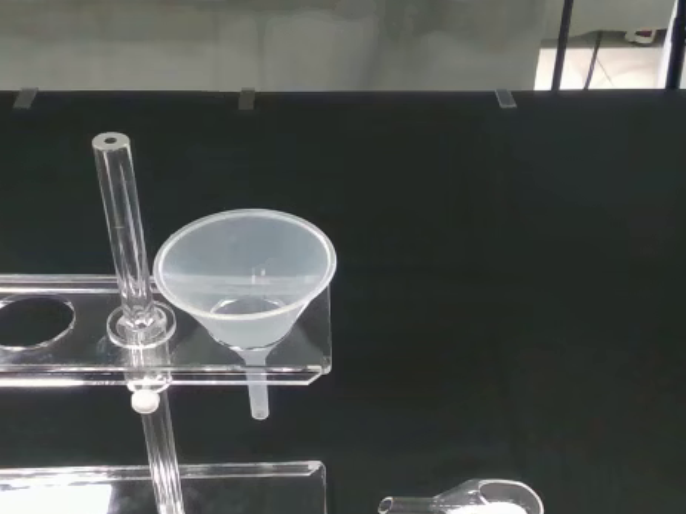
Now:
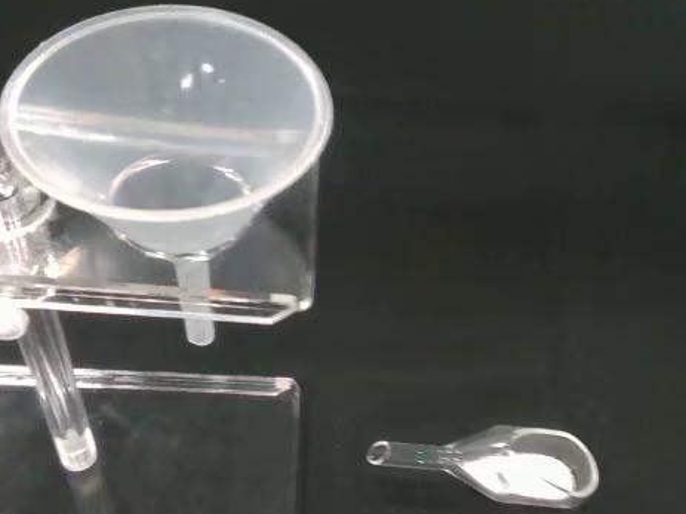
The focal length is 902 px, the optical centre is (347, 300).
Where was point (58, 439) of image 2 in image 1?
[161, 505]
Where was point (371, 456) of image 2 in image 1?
[380, 509]
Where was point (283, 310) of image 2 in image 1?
[315, 374]
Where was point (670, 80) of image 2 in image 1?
[586, 239]
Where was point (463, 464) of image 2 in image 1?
[446, 509]
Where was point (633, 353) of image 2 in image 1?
[568, 430]
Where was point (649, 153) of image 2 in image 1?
[573, 291]
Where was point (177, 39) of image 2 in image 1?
[243, 229]
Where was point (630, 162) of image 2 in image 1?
[559, 298]
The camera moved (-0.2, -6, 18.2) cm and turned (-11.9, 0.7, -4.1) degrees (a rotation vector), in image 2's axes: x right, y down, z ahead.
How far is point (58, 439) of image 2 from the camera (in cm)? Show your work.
Same point in image 1: (161, 505)
Lens distortion: small
With the camera's turn undone = (161, 505) rotated by (11.9, -0.7, 4.1) degrees = (147, 301)
Shift in y = 301 - 439 = -138 px
Pixels from centre = 301 - 300 = 1 px
Depth = (focal length * move down - pixels from centre * move ahead) / shift = (902 * (-6) - 1 * 18.2) / (-138) = (-5412 - 18.2) / (-138) = -5430.2 / (-138) = 39.3 cm
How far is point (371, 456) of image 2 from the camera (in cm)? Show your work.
Same point in image 1: (380, 509)
Lens distortion: small
With the camera's turn undone = (380, 509) rotated by (11.9, -0.7, 4.1) degrees = (360, 320)
Shift in y = 320 - 456 = -136 px
Pixels from centre = 320 - 300 = 20 px
Depth = (focal length * move down - pixels from centre * move ahead) / shift = (902 * (-6) - 20 * 18.2) / (-136) = (-5412 - 364) / (-136) = -5776 / (-136) = 42.5 cm
